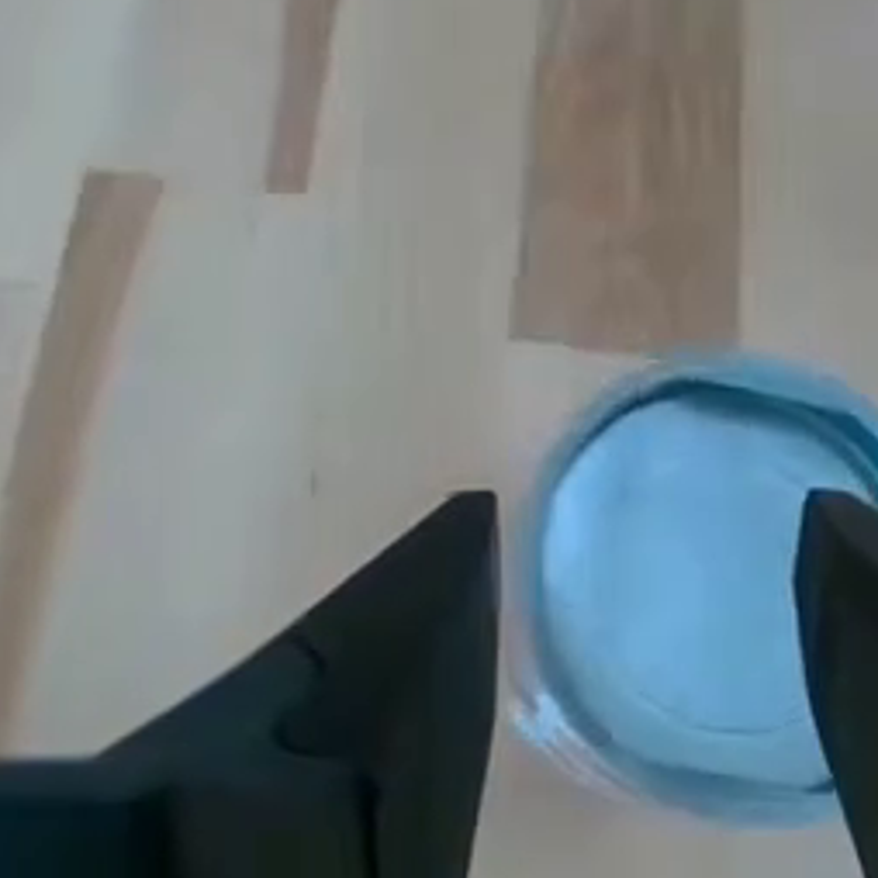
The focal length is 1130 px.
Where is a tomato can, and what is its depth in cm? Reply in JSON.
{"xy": [720, 582], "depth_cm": 15.7}
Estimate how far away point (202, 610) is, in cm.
19.7
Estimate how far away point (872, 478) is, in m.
0.162
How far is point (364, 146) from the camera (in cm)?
23.4
